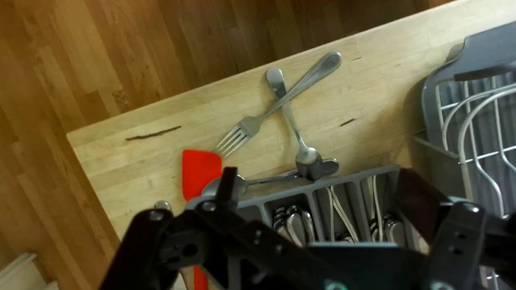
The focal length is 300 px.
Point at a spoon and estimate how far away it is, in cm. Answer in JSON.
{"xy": [308, 159], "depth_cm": 40.3}
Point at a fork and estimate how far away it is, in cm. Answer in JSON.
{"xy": [246, 129], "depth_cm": 40.2}
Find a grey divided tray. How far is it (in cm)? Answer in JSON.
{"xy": [308, 195], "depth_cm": 37.9}
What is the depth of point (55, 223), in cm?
149.7
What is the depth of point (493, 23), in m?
0.357
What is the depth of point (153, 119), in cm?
40.5
